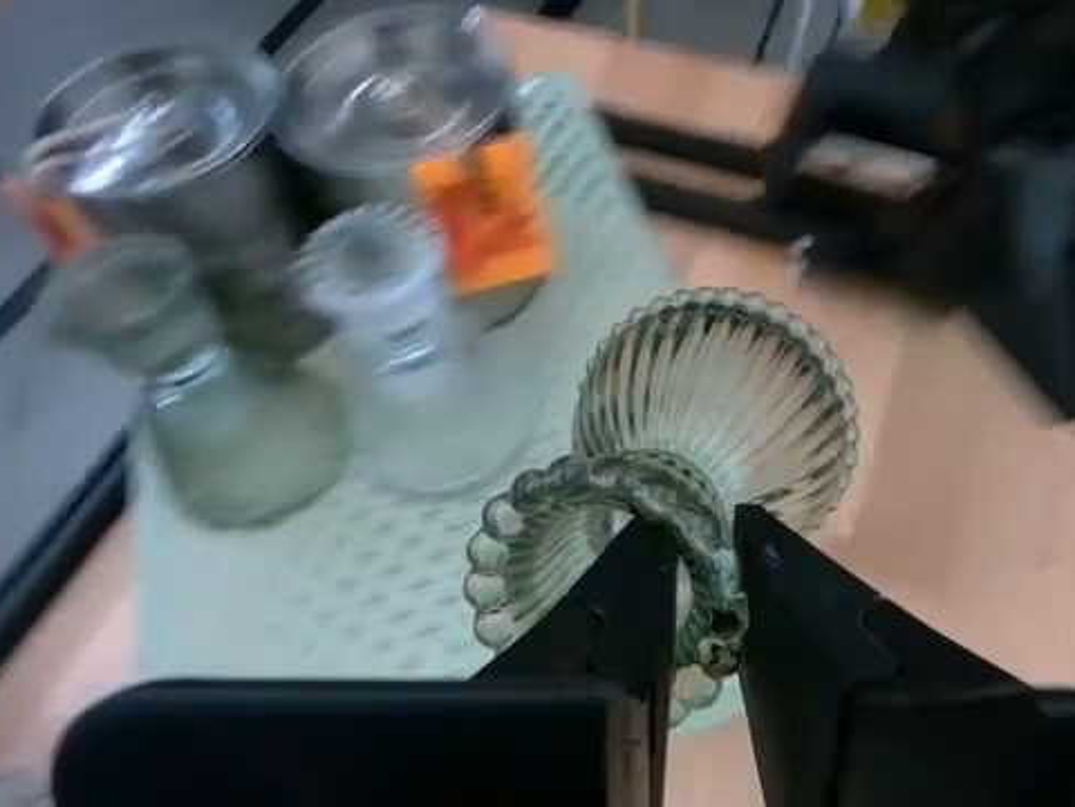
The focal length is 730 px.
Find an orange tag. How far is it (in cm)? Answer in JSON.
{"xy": [475, 187], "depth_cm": 22.4}
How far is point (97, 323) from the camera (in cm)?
19.1
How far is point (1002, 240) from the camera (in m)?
0.225
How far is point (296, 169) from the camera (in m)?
0.239
